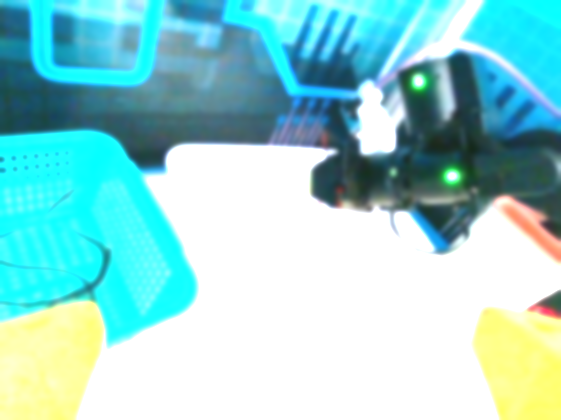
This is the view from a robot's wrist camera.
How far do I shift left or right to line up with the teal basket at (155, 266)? left: 138 millimeters
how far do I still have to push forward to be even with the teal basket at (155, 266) 245 millimeters
